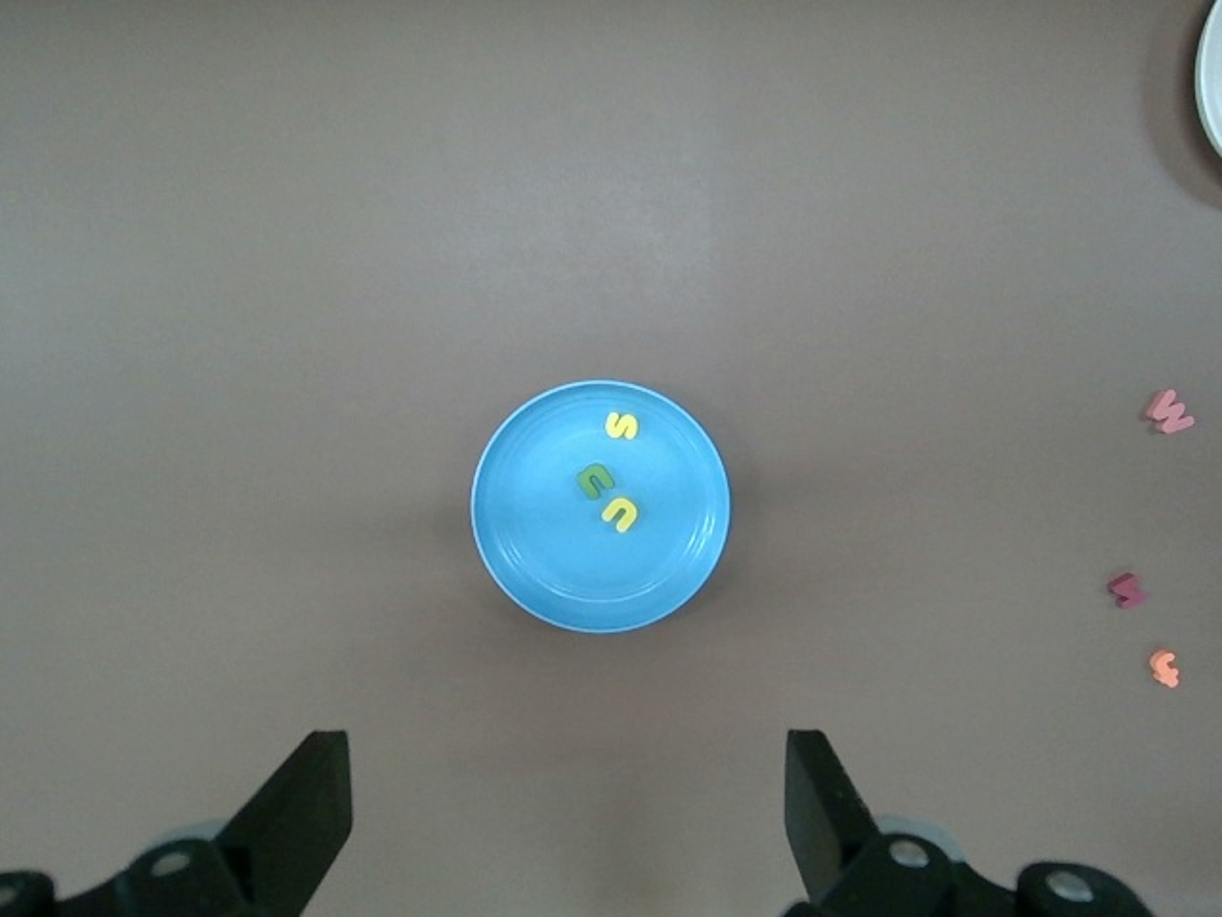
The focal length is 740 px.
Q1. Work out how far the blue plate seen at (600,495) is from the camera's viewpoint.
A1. ~58.2 cm

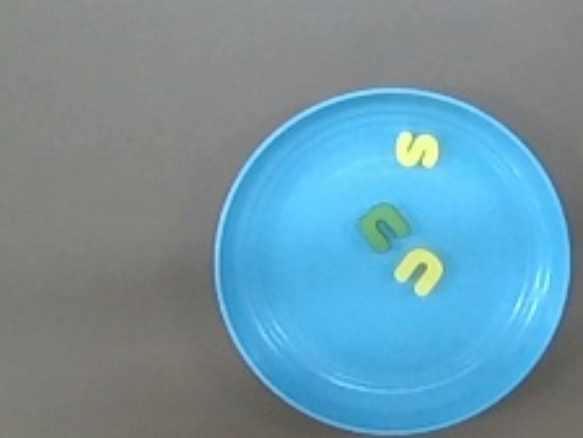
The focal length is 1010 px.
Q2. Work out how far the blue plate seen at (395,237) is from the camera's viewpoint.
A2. ~57.3 cm

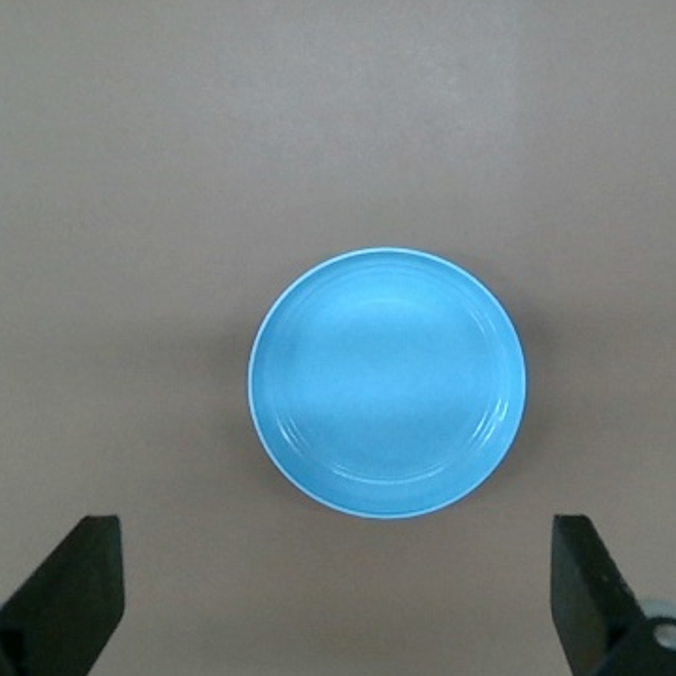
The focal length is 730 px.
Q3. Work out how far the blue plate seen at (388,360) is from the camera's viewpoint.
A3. ~53.6 cm

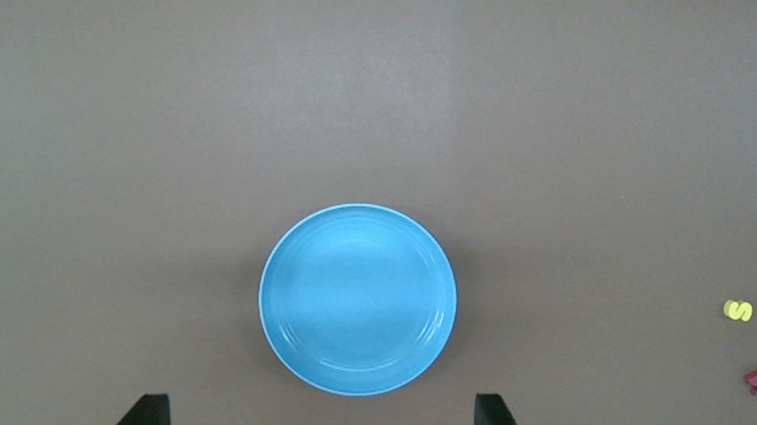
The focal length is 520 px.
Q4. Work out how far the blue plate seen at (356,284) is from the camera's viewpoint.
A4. ~53.3 cm

